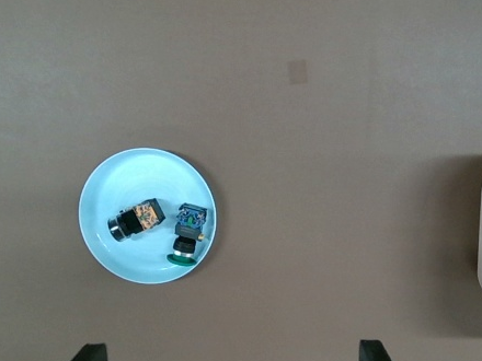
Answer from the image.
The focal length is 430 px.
Input: Does the plate seen at 128,177 lie within pixel columns 0 to width / 2?
Output: Yes.
Input: Suppose the gripper grabbed at its current spot and missed the orange switch seen at 136,220; from the camera's view, was the orange switch seen at 136,220 to the left or right of the miss?
Output: Left.
